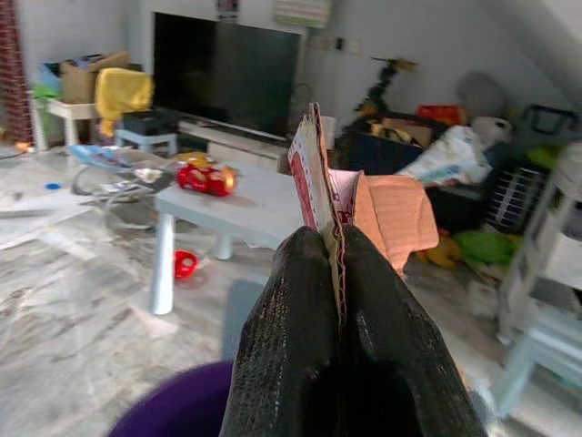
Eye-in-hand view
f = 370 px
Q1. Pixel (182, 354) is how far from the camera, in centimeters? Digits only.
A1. 113.9

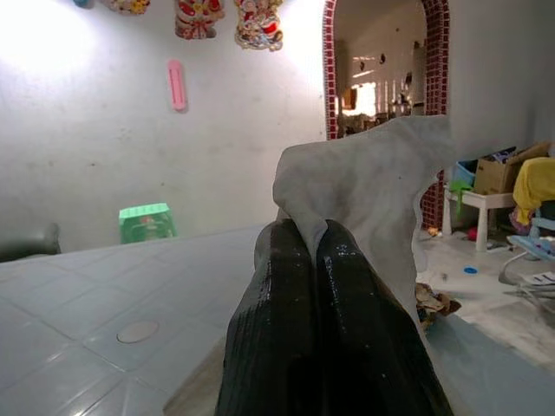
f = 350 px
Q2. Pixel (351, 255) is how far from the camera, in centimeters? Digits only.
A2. 7.2

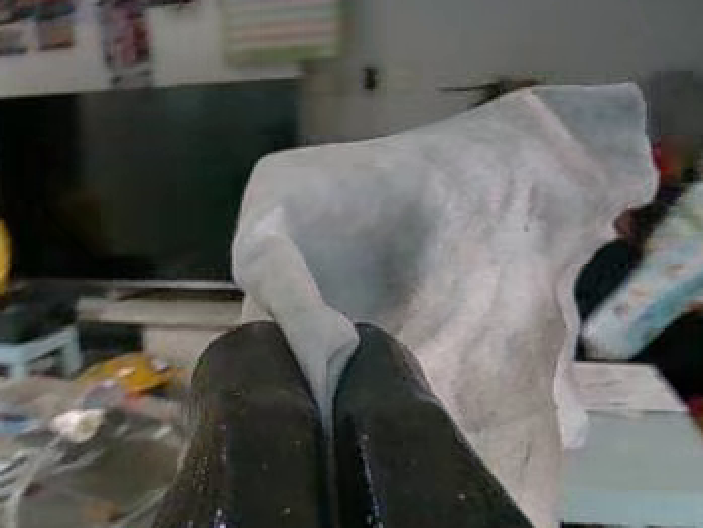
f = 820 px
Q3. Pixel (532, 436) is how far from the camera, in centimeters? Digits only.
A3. 12.9

